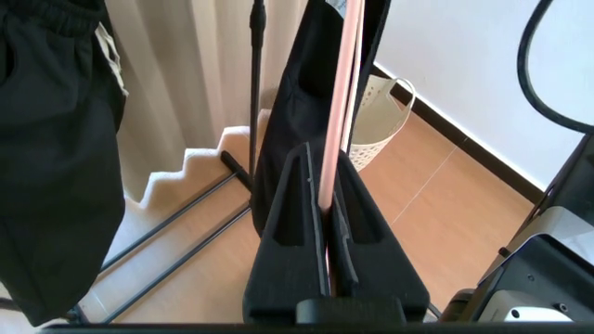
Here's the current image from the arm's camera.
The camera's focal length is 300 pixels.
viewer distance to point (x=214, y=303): 1.065 meters
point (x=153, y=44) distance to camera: 0.857 meters
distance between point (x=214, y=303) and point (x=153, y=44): 0.861 meters
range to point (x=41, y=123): 0.363 meters
